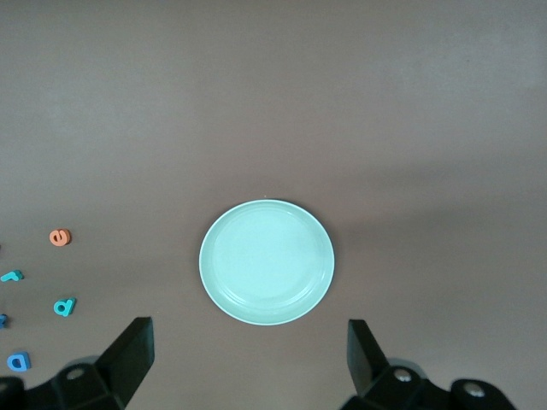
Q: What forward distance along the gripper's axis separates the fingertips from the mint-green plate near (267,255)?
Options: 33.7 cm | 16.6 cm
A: 33.7 cm
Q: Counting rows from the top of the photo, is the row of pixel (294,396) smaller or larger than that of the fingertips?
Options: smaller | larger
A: larger
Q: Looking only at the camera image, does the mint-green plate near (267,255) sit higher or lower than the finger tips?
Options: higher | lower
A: higher
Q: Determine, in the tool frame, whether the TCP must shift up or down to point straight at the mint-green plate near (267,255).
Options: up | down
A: down
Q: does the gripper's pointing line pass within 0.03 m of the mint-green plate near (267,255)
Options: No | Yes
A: No
